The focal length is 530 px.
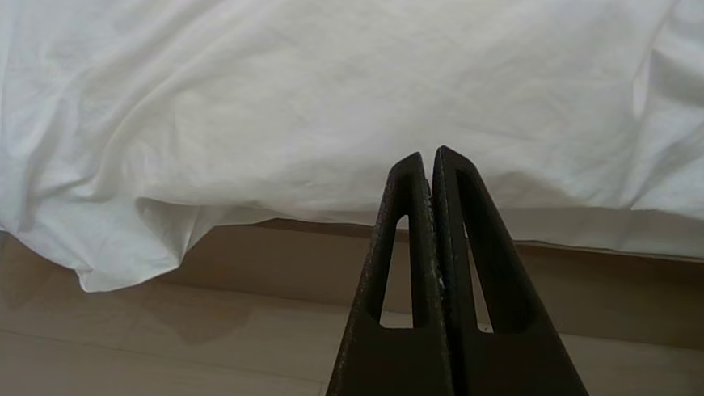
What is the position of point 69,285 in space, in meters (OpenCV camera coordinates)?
(-0.510, 0.159, 0.990)

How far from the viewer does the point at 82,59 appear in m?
0.437

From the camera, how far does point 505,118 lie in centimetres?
34.1

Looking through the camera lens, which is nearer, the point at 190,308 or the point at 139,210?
the point at 139,210

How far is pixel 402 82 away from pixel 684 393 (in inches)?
26.20

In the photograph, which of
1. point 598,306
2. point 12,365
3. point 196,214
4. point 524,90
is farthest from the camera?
point 12,365

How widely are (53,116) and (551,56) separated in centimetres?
39.0

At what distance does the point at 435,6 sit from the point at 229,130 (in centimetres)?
16.7

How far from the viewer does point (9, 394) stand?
879 mm

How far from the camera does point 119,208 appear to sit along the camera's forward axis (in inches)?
19.10

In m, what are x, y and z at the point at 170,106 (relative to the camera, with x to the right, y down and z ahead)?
(-0.132, -0.067, 0.395)

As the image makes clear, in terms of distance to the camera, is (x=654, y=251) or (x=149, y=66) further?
(x=654, y=251)

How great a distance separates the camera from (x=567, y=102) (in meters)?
0.331

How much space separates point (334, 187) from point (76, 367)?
2.395ft

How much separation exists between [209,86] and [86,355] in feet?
2.310

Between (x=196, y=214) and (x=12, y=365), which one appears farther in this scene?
(x=12, y=365)

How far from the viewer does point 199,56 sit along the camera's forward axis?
1.271 feet

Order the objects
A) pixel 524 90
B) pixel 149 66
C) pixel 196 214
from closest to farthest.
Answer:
1. pixel 524 90
2. pixel 149 66
3. pixel 196 214

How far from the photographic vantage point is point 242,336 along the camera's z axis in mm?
878

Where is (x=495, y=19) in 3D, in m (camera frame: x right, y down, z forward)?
(0.090, -0.111, 0.323)

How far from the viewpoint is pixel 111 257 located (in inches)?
19.48

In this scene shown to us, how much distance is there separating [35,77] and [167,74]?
0.430ft

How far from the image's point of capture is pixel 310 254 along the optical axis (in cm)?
78.0
